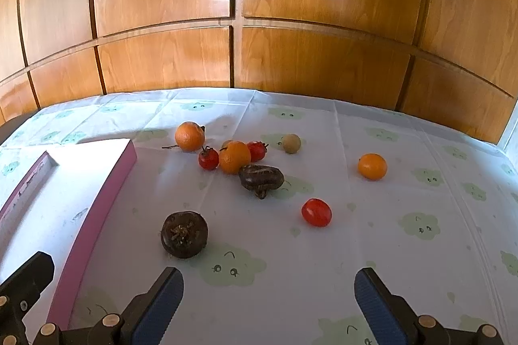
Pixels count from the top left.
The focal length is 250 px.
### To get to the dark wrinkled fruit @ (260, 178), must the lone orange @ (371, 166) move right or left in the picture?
left

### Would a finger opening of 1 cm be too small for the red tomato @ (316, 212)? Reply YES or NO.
YES

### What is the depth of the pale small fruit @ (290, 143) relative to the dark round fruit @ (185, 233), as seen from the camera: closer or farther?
farther

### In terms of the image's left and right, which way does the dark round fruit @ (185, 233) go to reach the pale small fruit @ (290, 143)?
right

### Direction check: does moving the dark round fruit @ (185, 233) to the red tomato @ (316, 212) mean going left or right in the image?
right

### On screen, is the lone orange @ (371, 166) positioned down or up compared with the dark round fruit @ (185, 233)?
up

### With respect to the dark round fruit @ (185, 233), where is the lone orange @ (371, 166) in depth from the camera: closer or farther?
farther

